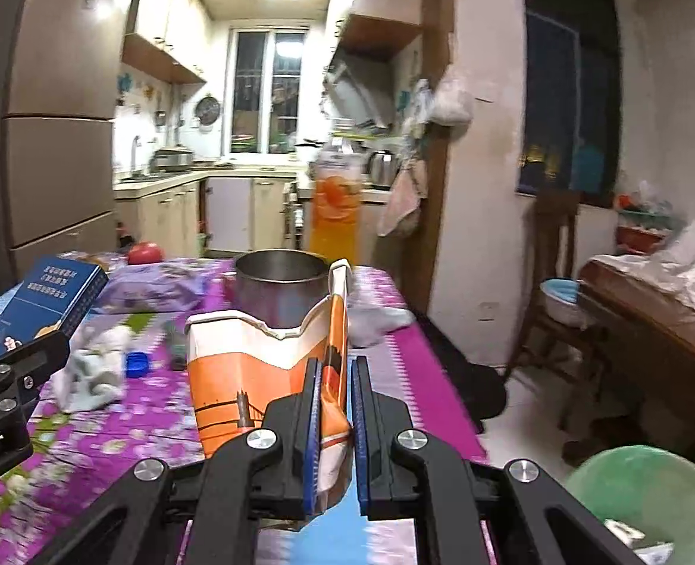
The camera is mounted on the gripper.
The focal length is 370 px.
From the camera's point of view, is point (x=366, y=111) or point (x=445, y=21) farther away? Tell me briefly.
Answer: Looks like point (x=366, y=111).
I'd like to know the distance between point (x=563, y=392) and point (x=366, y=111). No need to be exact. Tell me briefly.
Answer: Around 2.1 m.
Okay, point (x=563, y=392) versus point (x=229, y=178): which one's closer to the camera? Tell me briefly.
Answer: Closer: point (x=563, y=392)
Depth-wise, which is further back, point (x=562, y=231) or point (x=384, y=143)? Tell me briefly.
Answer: It's point (x=384, y=143).
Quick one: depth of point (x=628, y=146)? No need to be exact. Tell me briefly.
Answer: Around 1.6 m.
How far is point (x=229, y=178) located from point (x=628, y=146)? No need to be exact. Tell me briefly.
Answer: Roughly 3.0 m.
